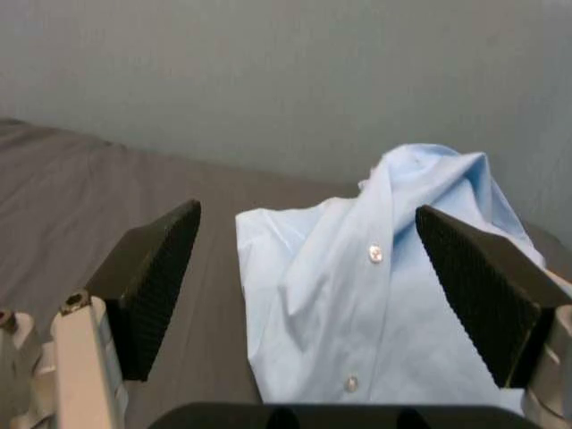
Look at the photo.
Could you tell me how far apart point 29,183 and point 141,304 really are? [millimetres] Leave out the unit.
459
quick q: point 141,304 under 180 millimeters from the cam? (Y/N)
Y.
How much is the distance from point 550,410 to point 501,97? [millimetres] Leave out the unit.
689
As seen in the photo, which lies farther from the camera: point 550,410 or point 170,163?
point 170,163
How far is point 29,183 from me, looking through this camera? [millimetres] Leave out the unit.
407
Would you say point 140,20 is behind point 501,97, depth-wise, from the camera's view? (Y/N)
N.
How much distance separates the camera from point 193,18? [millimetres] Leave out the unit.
512
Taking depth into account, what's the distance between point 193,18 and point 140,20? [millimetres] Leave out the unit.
92
